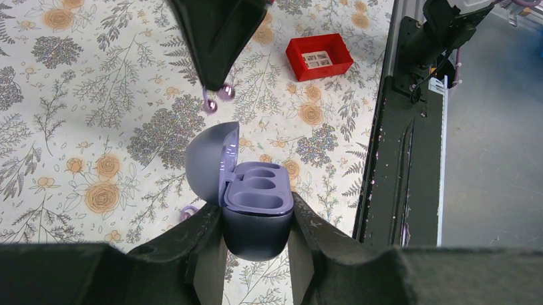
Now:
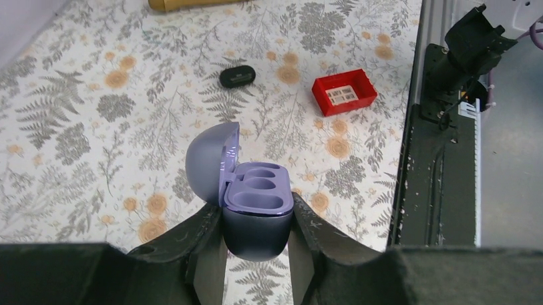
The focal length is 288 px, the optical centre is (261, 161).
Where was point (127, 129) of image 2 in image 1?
[72, 78]
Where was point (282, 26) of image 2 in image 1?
out of view
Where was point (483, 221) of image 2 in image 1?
[446, 193]
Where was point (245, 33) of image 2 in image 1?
out of view
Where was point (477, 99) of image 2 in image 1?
[446, 76]
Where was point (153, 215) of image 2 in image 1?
[104, 179]
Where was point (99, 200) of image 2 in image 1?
[34, 159]
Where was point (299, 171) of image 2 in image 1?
[270, 136]
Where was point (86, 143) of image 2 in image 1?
[17, 91]
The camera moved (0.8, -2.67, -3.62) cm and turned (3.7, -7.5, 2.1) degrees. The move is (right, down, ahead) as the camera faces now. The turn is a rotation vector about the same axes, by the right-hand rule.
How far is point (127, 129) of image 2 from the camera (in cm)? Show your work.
Same point in image 1: (72, 78)
Lens distortion: small
Corrected for the turn = (72, 78) rotated by (-3.7, 7.5, -2.1) degrees = (122, 109)
Disparity in y = 109 - 129 = -20 px
Pixels from centre = 109 - 161 = -52 px
Depth = (focal length * move down - pixels from centre * move ahead) / disparity = (288 * (-2.67) - (-52) * (-3.62)) / (-20) = (-768.96 - 188.24) / (-20) = -957.2 / (-20) = 47.9 cm
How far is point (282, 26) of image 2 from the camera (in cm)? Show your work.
Same point in image 1: out of view, so can't triangulate
Depth: about 60.4 cm
